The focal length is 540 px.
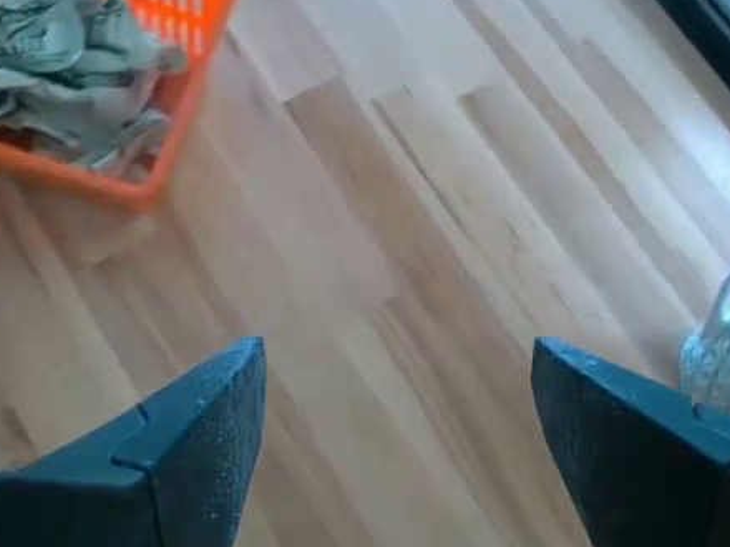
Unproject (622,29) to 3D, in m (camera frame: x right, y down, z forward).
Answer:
(0.176, -0.167, 0.364)

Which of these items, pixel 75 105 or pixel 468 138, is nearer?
pixel 75 105

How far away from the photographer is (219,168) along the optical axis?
10.64 inches

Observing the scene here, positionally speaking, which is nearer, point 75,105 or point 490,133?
point 75,105

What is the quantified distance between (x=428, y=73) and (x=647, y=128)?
0.148 meters

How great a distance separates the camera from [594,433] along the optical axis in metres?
0.084

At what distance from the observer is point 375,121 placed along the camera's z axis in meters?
0.299

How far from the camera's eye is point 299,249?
0.879ft

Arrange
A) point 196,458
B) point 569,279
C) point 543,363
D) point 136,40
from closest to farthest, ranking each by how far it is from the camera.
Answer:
1. point 196,458
2. point 543,363
3. point 136,40
4. point 569,279

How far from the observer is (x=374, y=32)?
31.6 centimetres

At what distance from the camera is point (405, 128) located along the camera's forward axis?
302mm

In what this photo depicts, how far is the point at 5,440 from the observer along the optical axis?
217 millimetres

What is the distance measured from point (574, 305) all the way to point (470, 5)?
19.8 centimetres

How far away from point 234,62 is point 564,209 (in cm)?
20.3

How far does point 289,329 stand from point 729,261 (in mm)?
272

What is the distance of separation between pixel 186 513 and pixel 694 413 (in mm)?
69

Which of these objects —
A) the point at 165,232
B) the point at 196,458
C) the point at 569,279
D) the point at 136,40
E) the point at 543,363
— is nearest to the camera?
the point at 196,458

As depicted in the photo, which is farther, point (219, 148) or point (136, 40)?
point (219, 148)

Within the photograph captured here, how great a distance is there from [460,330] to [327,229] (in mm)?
85

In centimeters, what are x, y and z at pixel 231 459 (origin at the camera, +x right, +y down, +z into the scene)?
(-2.1, 2.9, 8.4)

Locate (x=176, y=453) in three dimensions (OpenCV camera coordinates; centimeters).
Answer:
(-2.3, 2.2, 6.5)

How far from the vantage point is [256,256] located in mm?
262

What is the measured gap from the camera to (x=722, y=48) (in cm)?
37.1
